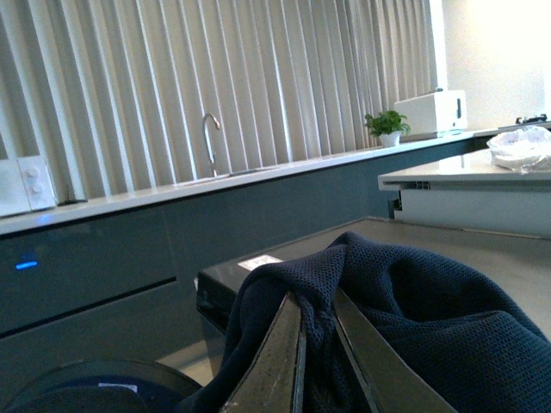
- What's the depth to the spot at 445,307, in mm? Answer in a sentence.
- In camera coordinates, the spot at 445,307 has a depth of 100 millimeters.
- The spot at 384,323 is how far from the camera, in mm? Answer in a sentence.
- The spot at 384,323 has a depth from the camera of 94 millimeters.
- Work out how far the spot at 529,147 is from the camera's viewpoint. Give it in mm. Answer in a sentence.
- Measured from the camera, the spot at 529,147 is 719 millimeters away.
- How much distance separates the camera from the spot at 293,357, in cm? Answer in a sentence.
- The spot at 293,357 is at a depth of 6.7 centimeters.
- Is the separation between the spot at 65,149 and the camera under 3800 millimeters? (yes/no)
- yes
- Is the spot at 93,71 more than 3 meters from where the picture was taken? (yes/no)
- no
